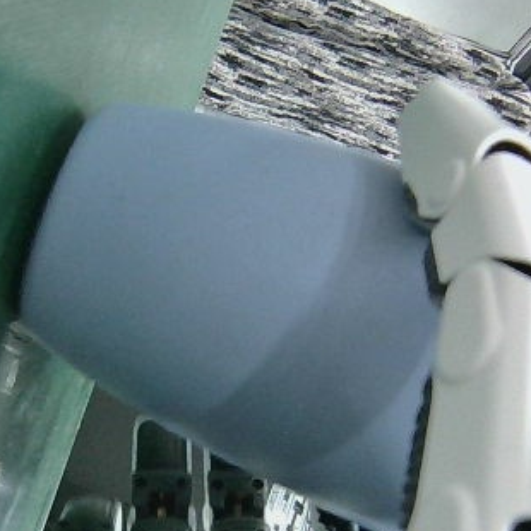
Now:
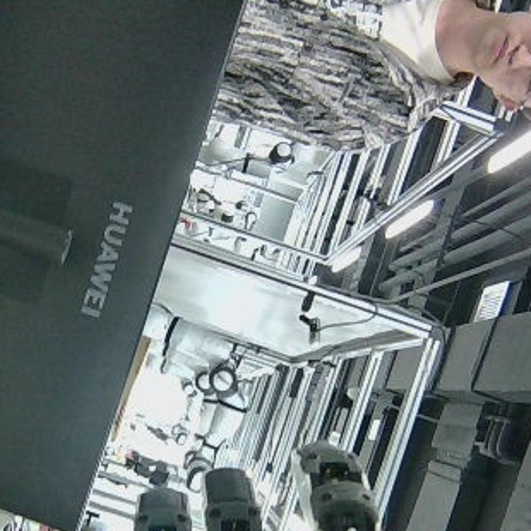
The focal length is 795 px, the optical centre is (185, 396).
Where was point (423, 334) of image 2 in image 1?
hidden
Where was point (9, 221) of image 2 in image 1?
out of view
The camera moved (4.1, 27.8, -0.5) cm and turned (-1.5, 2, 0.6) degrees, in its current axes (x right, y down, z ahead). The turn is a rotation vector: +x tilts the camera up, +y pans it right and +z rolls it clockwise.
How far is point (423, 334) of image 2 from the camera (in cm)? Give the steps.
Match in image 1: hidden, so can't triangulate
Estimated depth ≈ 224.2 cm
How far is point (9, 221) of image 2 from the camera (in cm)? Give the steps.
Match in image 1: out of view, so can't triangulate
Estimated depth ≈ 65.2 cm
